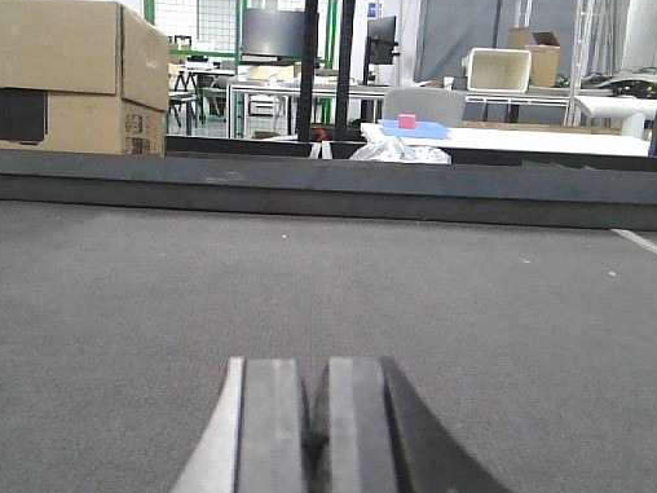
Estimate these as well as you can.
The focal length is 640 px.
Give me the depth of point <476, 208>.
934 millimetres from the camera.
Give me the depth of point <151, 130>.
1062 millimetres from the camera.
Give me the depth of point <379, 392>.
102 millimetres from the camera.
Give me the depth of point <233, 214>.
923 millimetres from the camera.
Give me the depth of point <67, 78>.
900 millimetres from the camera.
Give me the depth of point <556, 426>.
442 millimetres from the camera.
